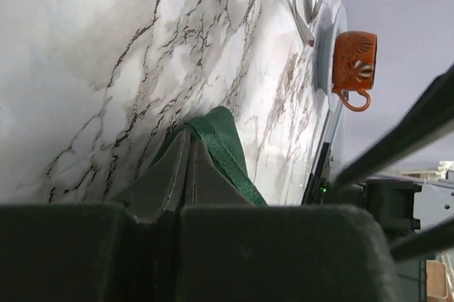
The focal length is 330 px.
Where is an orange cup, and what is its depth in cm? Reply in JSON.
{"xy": [354, 63], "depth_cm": 42.4}
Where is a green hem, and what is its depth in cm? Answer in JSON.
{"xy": [226, 145], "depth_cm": 16.8}
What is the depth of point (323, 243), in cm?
3.1
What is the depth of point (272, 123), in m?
0.287
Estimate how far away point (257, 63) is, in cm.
23.9
